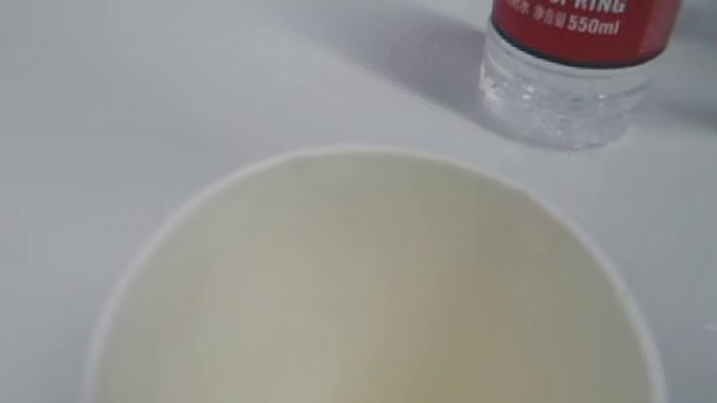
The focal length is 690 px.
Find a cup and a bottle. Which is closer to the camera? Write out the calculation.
Cup: at (376, 385), depth ≈ 13.4 cm
Bottle: at (587, 2), depth ≈ 19.8 cm
Depths: 13.4 < 19.8
Closer: cup
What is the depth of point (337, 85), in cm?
26.9
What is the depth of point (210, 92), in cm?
26.3
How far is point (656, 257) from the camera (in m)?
0.204
